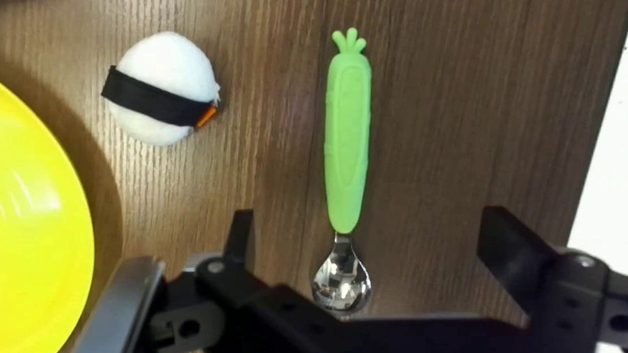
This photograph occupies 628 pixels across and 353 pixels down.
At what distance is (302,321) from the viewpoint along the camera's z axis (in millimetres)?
83

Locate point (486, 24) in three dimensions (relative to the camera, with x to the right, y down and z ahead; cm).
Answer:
(8.1, -7.2, 20.0)

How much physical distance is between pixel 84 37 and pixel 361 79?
0.416 feet

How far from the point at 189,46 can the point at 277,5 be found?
0.046 meters

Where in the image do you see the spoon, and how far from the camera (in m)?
(347, 143), 0.191 m

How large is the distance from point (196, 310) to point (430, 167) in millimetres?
149

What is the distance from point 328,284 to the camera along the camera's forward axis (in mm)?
219

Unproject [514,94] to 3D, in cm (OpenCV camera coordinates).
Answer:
(9.8, -4.0, 20.9)

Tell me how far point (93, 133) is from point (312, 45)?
0.113 meters

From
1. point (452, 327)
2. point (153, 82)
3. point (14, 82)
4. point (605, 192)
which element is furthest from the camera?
point (605, 192)

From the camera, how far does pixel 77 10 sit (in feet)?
0.601

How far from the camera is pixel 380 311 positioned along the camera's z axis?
229 millimetres

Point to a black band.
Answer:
(154, 101)

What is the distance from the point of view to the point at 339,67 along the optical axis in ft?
0.609

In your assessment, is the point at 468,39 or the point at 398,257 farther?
the point at 398,257

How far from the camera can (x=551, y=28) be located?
0.203 meters

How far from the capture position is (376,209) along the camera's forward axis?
216 mm

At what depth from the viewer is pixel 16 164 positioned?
0.638 feet
